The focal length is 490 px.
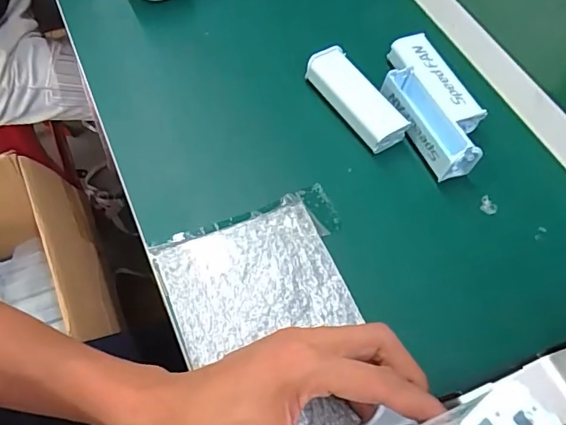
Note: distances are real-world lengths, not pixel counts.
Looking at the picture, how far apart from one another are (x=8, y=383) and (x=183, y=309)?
12.0 centimetres

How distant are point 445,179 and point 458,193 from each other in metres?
0.016

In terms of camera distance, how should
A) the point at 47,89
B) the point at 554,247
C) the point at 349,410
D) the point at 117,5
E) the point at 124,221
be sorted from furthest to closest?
the point at 124,221
the point at 47,89
the point at 117,5
the point at 554,247
the point at 349,410

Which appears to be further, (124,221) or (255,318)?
(124,221)

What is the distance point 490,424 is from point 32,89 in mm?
701

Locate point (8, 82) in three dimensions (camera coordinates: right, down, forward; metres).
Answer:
(-0.395, -0.188, 0.649)

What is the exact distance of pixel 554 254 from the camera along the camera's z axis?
0.402 meters

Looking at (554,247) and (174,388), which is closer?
(174,388)

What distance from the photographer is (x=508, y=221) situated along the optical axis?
1.364ft

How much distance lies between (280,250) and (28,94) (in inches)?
20.52

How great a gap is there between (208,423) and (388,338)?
0.361ft

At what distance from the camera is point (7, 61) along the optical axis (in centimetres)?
63.7

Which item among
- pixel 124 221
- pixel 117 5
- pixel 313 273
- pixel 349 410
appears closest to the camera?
pixel 349 410

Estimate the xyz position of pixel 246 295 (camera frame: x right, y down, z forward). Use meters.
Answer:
(-0.028, 0.059, 0.349)

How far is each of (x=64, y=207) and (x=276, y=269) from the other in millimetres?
539

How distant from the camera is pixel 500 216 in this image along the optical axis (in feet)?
1.371

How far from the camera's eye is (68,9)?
0.502 m

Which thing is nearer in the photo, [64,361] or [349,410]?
[64,361]

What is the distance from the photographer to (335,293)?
0.359m

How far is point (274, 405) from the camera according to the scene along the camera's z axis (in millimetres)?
252

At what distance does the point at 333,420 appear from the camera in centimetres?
31.7

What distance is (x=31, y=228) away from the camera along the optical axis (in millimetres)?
888

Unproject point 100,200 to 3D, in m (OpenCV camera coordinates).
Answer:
(-0.451, -0.030, 1.140)
